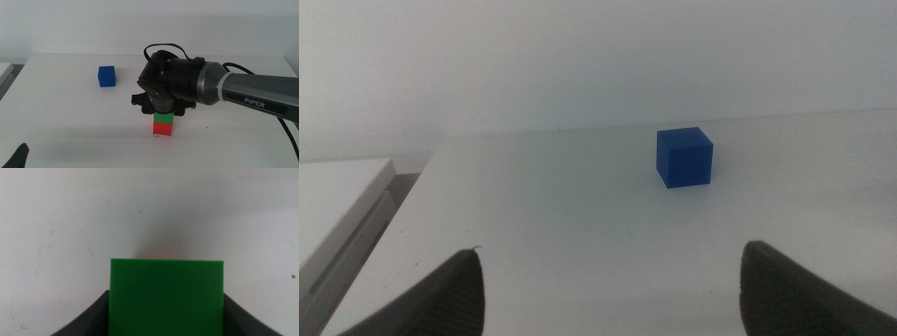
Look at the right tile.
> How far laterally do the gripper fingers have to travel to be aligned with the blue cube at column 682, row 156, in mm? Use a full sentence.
The side-to-side move that centers the gripper on the blue cube at column 682, row 156 is 88 millimeters to the right.
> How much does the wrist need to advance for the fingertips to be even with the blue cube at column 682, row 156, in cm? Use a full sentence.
Ignoring sideways offset, the blue cube at column 682, row 156 is ahead of the fingertips along the gripper's axis by 33.0 centimeters.
